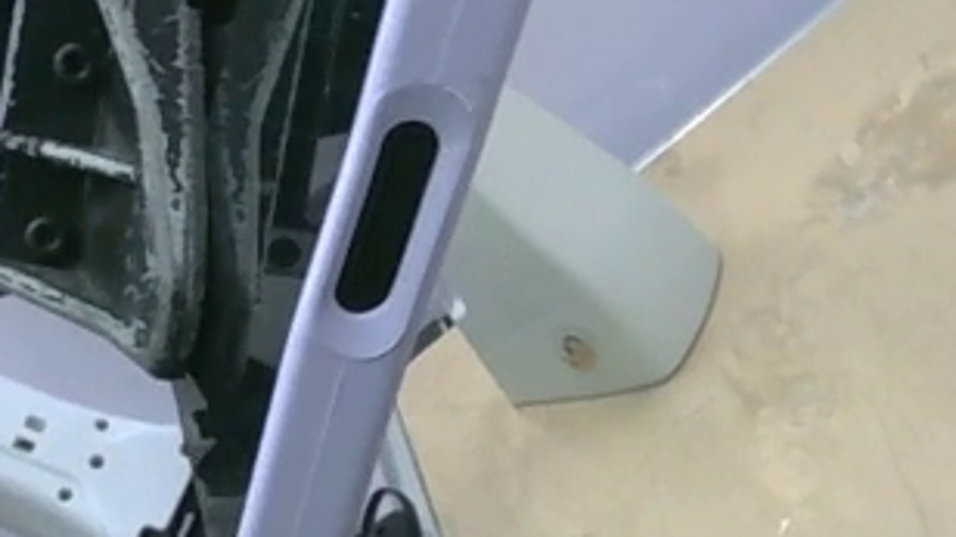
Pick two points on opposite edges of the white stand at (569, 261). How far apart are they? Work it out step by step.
Actual size ≈ 11.9 cm
Endpoints: (491, 371), (634, 172)
Size in pixels = √((634 - 491)² + (371 - 172)²) = 245 px
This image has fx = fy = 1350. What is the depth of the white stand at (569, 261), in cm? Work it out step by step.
Distance from the camera = focal length × actual size / size in pixels = 1350 × 11.9 / 245 = 65.6 cm
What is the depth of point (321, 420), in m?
0.131
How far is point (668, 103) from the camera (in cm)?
82.1
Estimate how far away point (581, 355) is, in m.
0.644
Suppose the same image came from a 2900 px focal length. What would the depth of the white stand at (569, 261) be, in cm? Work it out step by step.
Distance from the camera = focal length × actual size / size in pixels = 2900 × 11.9 / 245 = 140.9 cm
